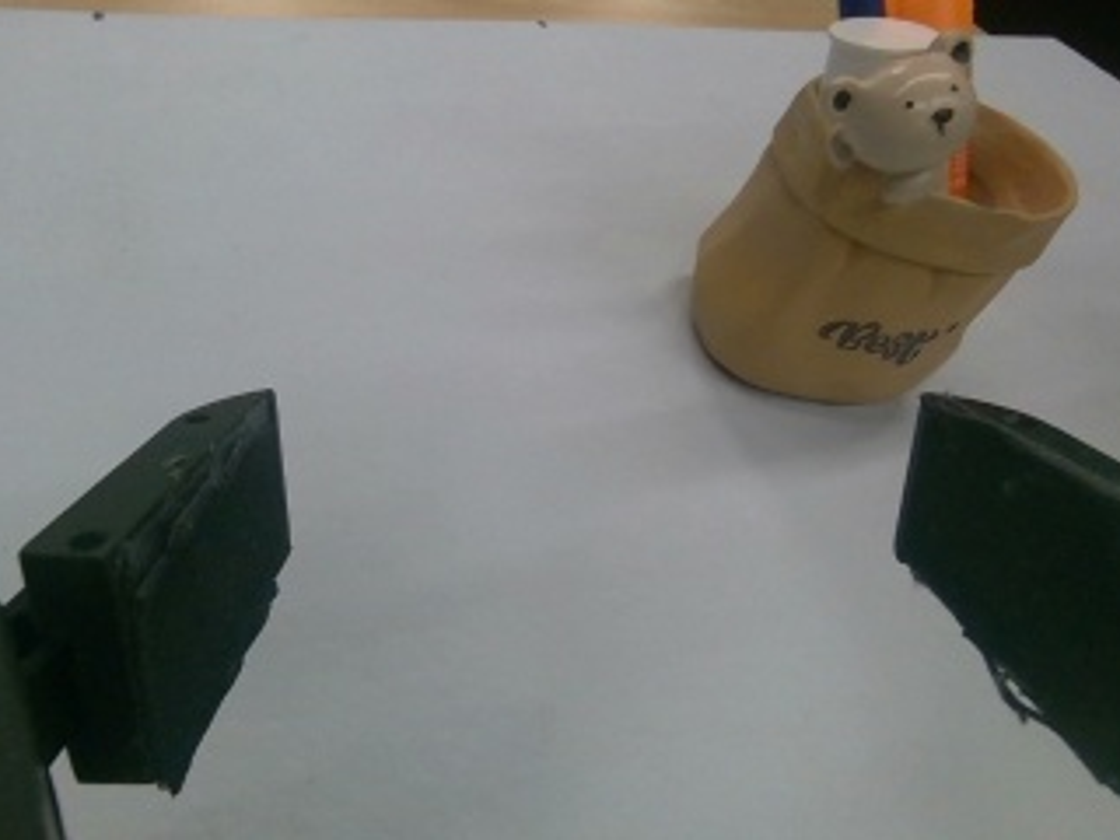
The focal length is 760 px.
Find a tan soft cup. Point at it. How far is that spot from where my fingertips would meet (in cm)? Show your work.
Where the fingertips would meet: at (578, 470), depth: about 11.4 cm
Tan soft cup: at (845, 281), depth: about 20.4 cm
Forward = object depth - fingertip depth = 20.4 - 11.4 = 9.0 cm
Right of the fingertips: about 8.0 cm
Down from the fingertips: about -4.5 cm
Straight-line distance = sqrt(forward^2 + right^2 + down^2) = sqrt(9.0^2 + 8.0^2 + (-4.5)^2) = 12.9 cm
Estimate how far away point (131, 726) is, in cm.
6.6
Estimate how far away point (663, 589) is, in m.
0.190
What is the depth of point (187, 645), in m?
0.071
